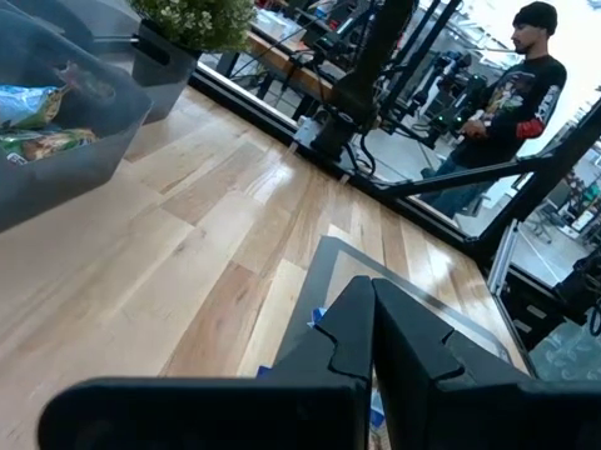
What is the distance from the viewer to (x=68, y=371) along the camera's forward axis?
0.772 feet

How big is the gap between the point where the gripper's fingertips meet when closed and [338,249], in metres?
0.426

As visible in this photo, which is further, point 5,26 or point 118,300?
point 5,26

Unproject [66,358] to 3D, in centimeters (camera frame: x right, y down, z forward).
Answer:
(-13.1, 7.6, 24.1)

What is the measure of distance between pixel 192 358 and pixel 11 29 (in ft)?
1.111

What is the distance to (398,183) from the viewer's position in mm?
795

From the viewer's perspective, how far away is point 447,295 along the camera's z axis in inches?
23.36

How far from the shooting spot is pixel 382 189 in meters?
0.794

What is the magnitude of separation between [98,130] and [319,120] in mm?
512

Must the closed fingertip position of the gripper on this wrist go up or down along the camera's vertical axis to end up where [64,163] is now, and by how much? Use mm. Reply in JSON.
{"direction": "up", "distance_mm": 64}

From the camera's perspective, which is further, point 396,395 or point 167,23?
point 167,23

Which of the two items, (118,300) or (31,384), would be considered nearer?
(31,384)

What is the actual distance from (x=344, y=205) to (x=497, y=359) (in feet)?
2.044

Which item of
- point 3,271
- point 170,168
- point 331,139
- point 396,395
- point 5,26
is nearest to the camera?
point 396,395

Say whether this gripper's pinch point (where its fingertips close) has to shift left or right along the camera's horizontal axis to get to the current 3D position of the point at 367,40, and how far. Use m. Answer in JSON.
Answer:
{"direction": "right", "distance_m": 0.081}

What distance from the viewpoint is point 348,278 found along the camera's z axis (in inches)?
19.02

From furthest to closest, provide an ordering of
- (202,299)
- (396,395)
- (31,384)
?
(202,299) > (31,384) > (396,395)

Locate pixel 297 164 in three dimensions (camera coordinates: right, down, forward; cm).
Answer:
(-0.3, -10.8, 72.9)

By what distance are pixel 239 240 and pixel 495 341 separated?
38.7 cm

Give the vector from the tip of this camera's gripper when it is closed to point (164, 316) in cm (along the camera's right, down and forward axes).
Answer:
(-11.7, 4.6, 19.1)

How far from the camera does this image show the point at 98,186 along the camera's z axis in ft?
1.259

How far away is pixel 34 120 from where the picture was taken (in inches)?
13.09

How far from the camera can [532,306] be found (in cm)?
83.6

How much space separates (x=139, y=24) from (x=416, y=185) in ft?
1.741

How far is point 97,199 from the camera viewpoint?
0.369m

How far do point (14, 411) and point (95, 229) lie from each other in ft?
0.520

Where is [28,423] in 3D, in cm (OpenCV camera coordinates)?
(-13.0, 9.6, 20.6)
